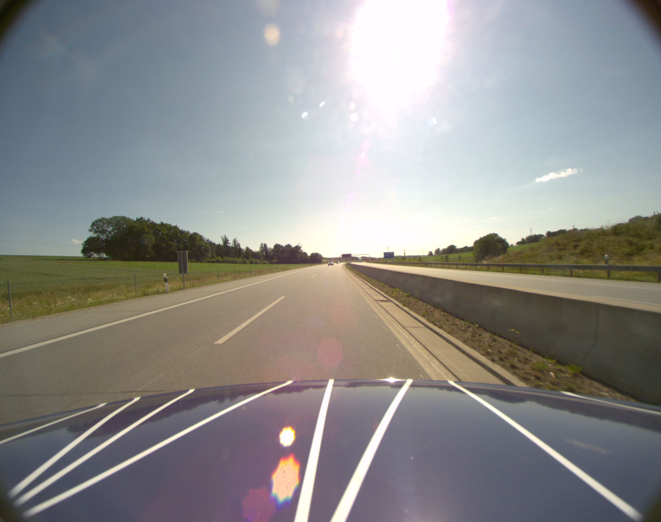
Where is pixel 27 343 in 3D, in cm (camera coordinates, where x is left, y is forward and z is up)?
(686, 523, -180)

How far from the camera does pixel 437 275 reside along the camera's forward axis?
19.9m

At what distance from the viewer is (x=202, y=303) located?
32.3ft

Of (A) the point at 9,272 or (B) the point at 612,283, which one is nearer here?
(B) the point at 612,283

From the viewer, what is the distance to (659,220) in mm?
16421

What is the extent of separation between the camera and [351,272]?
30.2 metres

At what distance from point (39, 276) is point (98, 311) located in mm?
43653

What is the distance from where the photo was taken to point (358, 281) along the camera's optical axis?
60.3 feet

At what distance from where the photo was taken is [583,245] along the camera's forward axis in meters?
19.6

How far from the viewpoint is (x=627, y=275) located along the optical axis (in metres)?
14.1

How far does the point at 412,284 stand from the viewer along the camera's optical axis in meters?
9.24

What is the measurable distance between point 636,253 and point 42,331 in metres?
30.4

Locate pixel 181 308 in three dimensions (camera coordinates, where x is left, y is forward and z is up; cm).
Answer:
(580, 896, -172)

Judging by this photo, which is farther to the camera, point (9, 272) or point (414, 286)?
point (9, 272)

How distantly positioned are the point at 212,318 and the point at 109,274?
5080 cm

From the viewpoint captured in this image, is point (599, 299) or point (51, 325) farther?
point (599, 299)

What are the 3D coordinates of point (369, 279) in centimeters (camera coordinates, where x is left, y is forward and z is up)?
(-301, 1863, -126)

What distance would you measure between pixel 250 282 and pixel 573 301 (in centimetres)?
1879

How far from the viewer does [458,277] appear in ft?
56.8

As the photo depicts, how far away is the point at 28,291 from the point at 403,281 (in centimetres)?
3025

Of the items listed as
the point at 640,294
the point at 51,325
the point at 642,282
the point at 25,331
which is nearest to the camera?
the point at 25,331

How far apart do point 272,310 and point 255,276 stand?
65.0 ft

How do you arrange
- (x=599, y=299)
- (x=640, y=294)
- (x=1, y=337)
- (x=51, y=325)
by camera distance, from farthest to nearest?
(x=640, y=294), (x=599, y=299), (x=51, y=325), (x=1, y=337)
